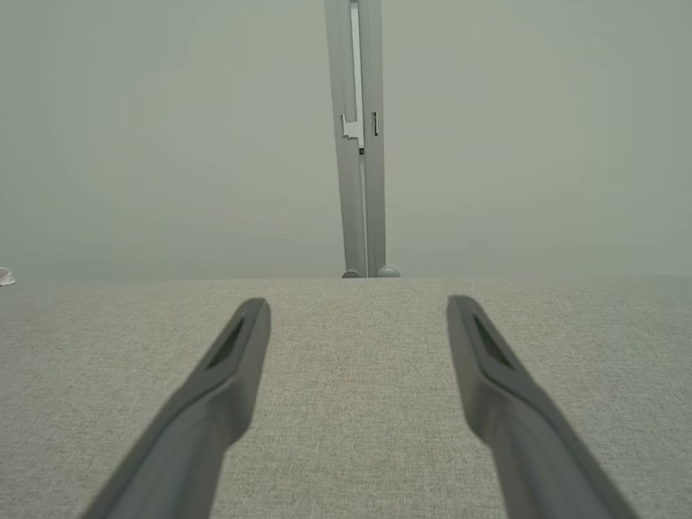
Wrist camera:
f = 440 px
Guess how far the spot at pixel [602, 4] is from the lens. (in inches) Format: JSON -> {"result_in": 23.6}
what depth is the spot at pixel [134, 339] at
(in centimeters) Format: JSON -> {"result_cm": 38.0}
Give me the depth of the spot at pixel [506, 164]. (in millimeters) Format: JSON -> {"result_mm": 701}
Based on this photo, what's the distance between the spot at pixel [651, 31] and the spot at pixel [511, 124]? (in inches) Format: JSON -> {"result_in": 8.4}
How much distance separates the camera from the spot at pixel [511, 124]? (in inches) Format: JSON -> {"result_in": 26.7}
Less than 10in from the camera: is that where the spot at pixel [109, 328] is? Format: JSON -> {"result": false}
